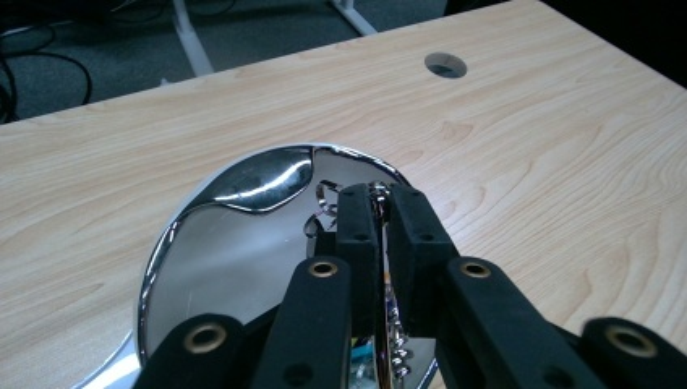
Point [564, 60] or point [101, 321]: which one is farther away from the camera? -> point [564, 60]
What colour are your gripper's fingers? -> Black, with brass-coloured pivots.
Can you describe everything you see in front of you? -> My black gripper is reaching over a round dish with a shiny chrome rim, and some curled, shiny metal pieces are visible around my fingers. The dish sits on a light wood-grain desk that has a round cable hole near its far side. Beyond the desk I can see a dark carpeted floor, some black cables and pale metal legs.
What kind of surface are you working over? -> It is a light wood-grain tabletop.
